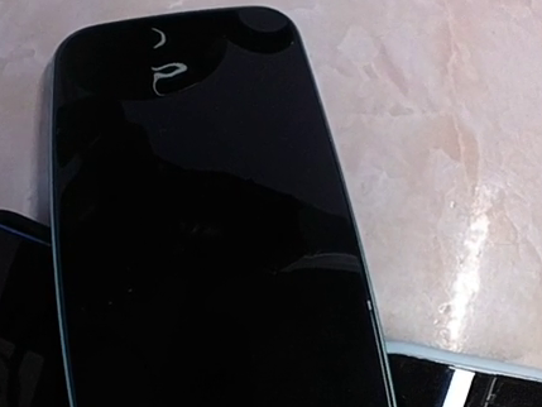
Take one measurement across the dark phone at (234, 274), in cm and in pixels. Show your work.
True span ≈ 7.0 cm
Edge pixels: (60, 301), (360, 256)
Span in the image = √((360 − 60)² + (301 − 256)²) = 303 px
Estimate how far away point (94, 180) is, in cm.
10.5
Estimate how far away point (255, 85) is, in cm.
11.5
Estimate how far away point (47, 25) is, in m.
0.128
